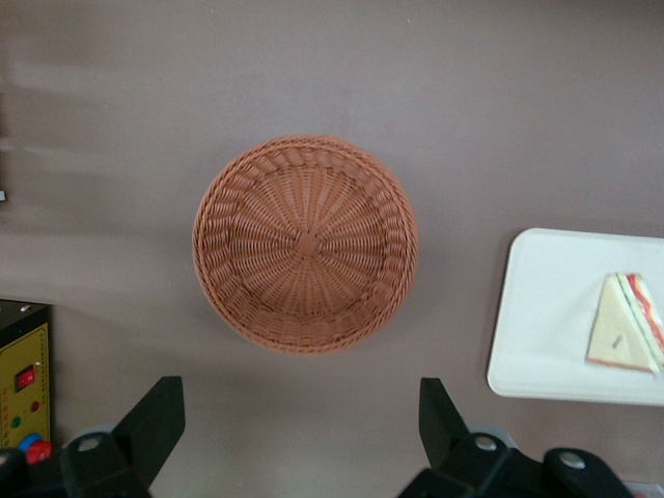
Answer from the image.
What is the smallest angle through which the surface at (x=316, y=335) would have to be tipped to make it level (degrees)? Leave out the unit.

55

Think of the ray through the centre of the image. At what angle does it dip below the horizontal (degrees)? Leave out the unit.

78

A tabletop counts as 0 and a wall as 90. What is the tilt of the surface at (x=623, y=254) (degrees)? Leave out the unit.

0

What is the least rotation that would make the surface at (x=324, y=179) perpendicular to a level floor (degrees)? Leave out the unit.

86

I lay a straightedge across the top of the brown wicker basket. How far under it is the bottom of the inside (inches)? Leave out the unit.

1.9

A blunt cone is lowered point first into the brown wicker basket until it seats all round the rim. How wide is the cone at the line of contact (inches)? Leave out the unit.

10.8

